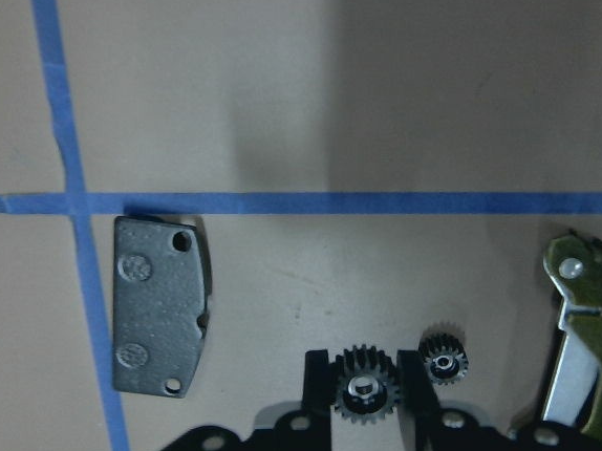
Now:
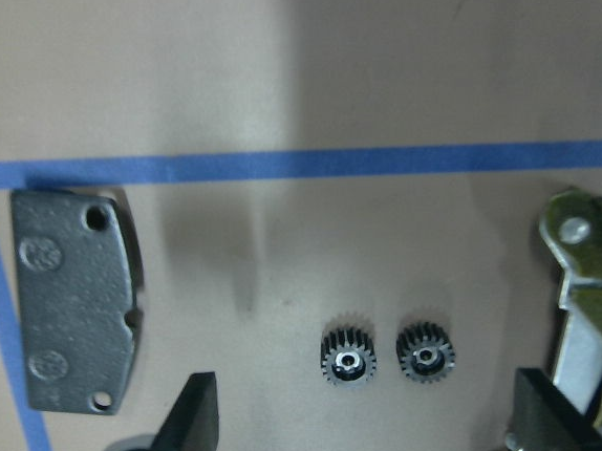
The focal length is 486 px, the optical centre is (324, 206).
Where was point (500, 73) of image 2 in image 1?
[515, 136]
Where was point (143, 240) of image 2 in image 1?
[214, 258]
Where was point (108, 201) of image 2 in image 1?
[191, 228]
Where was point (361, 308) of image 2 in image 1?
[390, 321]
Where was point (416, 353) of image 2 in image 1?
[435, 360]
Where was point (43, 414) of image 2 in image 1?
[121, 395]
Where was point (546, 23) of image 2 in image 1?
[555, 97]
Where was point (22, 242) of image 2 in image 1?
[120, 258]
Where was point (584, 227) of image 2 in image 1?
[579, 265]
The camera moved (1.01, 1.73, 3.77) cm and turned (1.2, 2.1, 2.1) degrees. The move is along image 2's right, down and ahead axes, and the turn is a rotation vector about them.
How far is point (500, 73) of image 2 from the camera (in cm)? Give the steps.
In image 1: (515, 136)
Lens distortion: small
With the camera's turn undone = (515, 136) rotated by (-1.2, -2.1, -2.1) degrees = (492, 141)
Parallax in y = 141 - 73 = 68 px
Pixels from centre = 141 - 206 = -65 px
Depth = (focal length * move down - pixels from centre * move ahead) / parallax = (486 * 1.73 - (-65) * 3.77) / 68 = (840.78 - (-245.05)) / 68 = 1085.83 / 68 = 16.0 cm
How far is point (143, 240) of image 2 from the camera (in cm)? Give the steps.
In image 1: (214, 258)
Lens distortion: small
With the camera's turn undone = (214, 258) rotated by (-1.2, -2.1, -2.1) degrees = (197, 273)
Parallax in x = 197 - 143 = 54 px
Pixels from centre = 197 - 324 = -127 px
Depth = (focal length * move right - pixels from centre * move ahead) / parallax = (486 * 1.01 - (-127) * 3.77) / 54 = (490.86 - (-478.79)) / 54 = 969.65 / 54 = 18.0 cm
